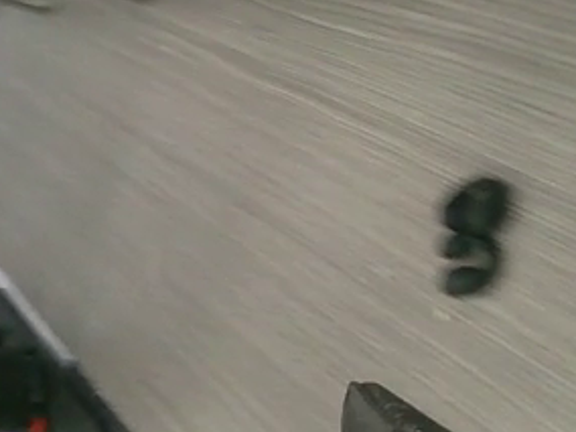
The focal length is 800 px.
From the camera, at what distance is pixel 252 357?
401 mm

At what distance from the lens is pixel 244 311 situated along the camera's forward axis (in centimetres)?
40.8

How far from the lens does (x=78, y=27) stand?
0.549 metres

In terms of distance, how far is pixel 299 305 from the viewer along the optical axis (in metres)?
0.382

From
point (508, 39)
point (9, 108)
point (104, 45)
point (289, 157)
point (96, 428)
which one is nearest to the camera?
point (508, 39)

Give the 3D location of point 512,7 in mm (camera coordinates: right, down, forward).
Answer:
(82, -77, 320)

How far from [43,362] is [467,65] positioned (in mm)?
351

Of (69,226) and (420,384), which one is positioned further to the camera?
(69,226)

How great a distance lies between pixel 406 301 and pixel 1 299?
375 millimetres

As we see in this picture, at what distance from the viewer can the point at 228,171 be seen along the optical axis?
426 mm

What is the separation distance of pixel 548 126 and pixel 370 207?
83 millimetres

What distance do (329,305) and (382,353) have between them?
0.121ft

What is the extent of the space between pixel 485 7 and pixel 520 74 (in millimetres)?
32

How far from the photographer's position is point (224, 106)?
0.433 m

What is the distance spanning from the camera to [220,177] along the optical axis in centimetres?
43.0

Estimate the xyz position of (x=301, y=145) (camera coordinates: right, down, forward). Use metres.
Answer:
(0.005, -0.033, 0.391)

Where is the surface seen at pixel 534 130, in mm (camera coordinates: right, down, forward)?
(89, -30, 308)

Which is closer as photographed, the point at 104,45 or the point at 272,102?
the point at 272,102

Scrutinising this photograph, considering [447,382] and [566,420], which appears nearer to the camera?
[566,420]

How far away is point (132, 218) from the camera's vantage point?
485 millimetres

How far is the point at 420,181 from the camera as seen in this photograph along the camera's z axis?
1.118ft

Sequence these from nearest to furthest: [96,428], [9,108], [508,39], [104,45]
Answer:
[508,39] → [96,428] → [104,45] → [9,108]

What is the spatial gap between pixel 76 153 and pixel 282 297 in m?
0.222
